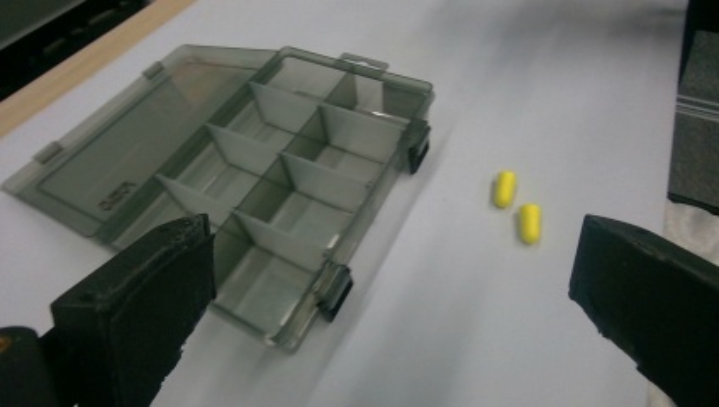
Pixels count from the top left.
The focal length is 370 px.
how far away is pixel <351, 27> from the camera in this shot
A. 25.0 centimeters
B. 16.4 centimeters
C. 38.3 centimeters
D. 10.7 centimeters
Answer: C.
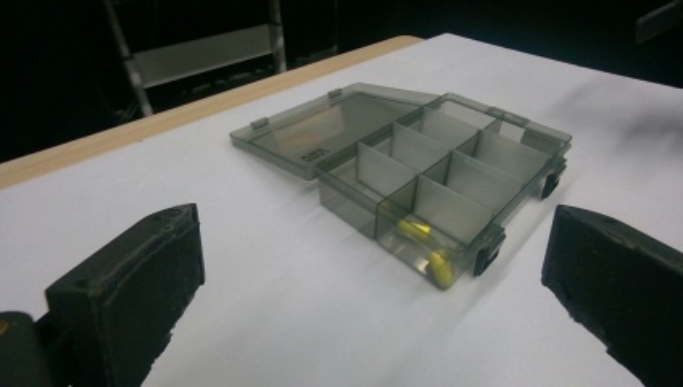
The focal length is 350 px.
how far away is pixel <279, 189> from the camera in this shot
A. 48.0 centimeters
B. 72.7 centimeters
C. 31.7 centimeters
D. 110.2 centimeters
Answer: C.
